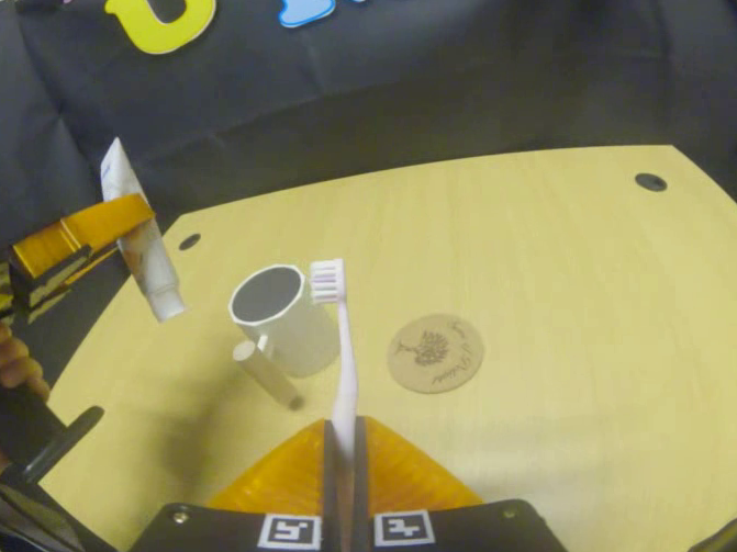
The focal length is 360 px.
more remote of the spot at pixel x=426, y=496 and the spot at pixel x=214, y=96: the spot at pixel x=214, y=96
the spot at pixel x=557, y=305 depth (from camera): 0.278 meters
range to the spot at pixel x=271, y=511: 0.072 meters
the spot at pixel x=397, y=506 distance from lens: 0.077 meters
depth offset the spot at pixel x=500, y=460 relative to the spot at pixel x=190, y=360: -0.155 meters
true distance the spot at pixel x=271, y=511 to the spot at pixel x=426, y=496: 0.043 meters
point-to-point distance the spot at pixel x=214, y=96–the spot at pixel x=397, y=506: 0.780 meters
